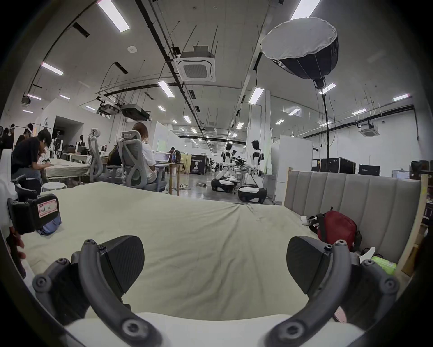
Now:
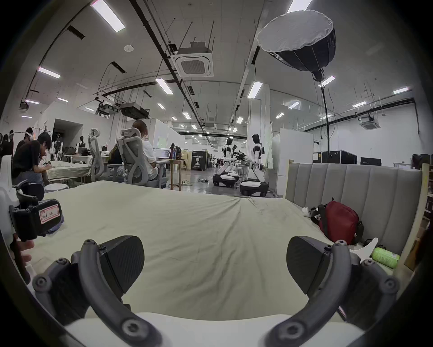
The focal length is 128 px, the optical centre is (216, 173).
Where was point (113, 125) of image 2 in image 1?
[114, 126]
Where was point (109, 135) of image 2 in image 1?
[109, 136]
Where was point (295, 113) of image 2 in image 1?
[295, 120]
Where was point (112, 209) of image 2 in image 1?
[110, 212]
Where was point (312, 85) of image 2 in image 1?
[313, 92]
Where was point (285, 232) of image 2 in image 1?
[284, 240]
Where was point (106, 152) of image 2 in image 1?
[105, 153]
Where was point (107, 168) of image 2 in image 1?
[106, 169]
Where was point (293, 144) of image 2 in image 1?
[292, 150]
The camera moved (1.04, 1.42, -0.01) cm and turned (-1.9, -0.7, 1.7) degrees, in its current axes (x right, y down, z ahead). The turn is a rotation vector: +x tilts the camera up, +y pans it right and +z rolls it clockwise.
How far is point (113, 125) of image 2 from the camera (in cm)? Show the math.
Same point in image 1: (114, 126)
Lens distortion: too large to triangulate
Estimated depth ≈ 554.5 cm
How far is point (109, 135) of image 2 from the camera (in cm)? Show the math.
Same point in image 1: (109, 136)
Lens distortion: too large to triangulate
Estimated depth ≈ 549.0 cm
